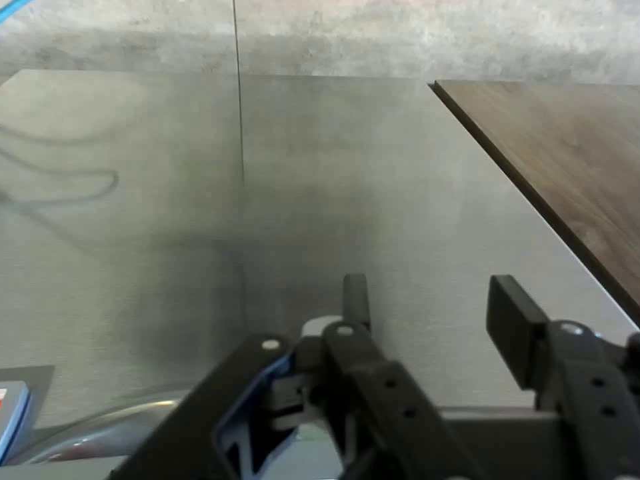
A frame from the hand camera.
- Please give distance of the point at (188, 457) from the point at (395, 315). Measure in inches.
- ~9.8 inches
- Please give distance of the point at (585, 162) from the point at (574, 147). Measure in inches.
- ~1.6 inches
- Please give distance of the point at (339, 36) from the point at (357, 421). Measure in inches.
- ~31.4 inches
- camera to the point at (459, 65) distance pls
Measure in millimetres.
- ~847 millimetres
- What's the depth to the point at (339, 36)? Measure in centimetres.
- ~80.4 centimetres
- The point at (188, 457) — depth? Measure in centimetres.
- ~8.4 centimetres
